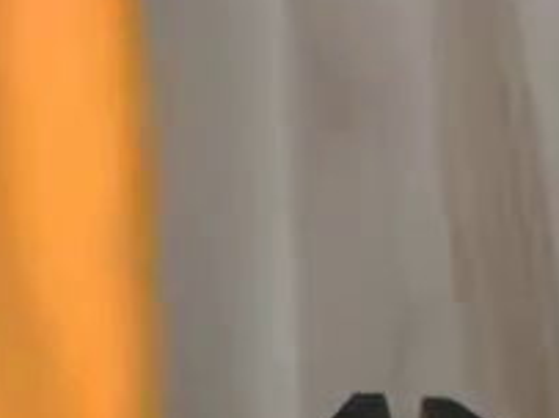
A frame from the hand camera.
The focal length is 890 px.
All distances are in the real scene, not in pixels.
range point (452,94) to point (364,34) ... 1in.
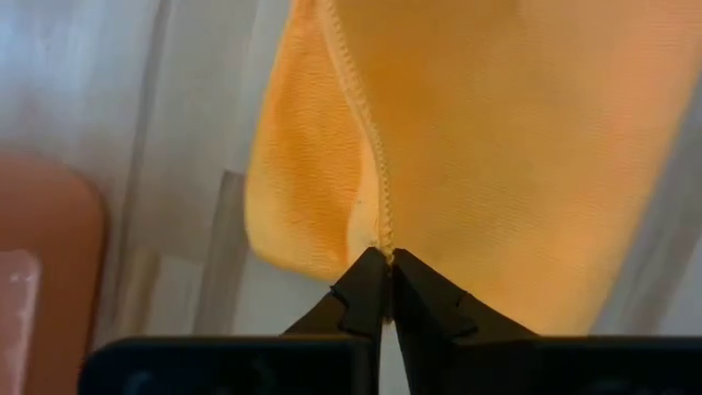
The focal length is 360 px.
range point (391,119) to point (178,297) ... 6in.
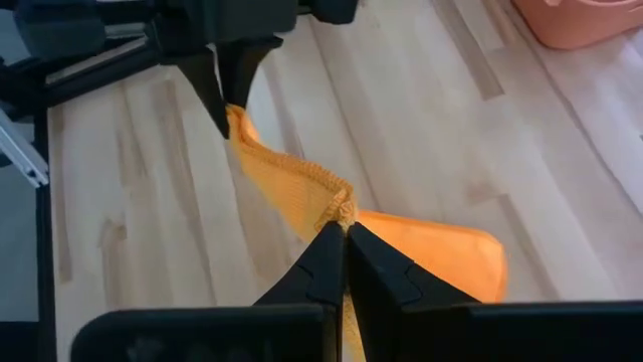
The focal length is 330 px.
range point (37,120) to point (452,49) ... 21in.
